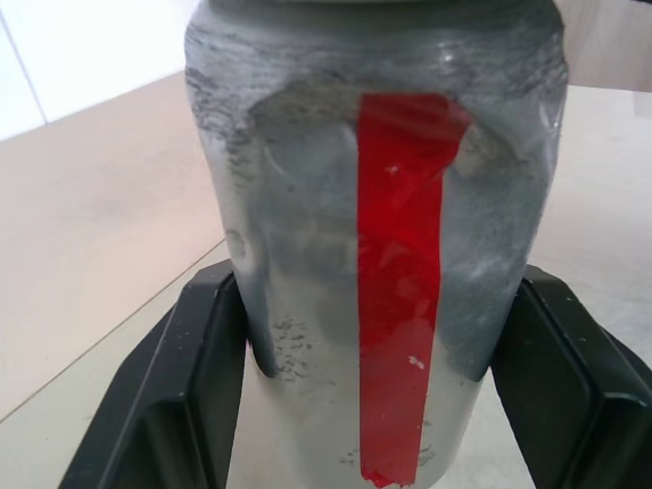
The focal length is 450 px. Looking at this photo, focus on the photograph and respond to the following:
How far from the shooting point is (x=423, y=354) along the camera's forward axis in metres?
0.069

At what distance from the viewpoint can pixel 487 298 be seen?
0.220ft

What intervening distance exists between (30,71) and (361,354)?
0.587m

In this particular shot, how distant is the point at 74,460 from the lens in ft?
0.183

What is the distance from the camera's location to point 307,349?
0.072m

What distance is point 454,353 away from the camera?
0.234ft

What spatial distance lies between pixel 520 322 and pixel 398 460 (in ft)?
0.118

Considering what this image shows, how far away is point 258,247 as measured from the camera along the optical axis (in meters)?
0.064

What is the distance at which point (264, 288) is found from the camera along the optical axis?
0.068m

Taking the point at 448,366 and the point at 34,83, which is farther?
the point at 34,83

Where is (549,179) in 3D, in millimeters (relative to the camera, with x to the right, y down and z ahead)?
(31, -9, 63)

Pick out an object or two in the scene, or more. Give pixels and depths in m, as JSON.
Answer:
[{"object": "jar", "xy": [381, 255], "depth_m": 0.059}]

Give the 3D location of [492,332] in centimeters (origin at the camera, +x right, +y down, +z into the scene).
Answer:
(2.7, 1.5, 7.4)

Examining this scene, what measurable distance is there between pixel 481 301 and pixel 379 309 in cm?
1.6

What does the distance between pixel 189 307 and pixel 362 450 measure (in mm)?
43

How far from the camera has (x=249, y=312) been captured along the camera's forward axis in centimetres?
7.8

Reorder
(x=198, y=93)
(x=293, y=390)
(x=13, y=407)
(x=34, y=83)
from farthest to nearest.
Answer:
(x=34, y=83) > (x=13, y=407) > (x=293, y=390) > (x=198, y=93)

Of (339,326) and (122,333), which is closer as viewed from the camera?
(339,326)
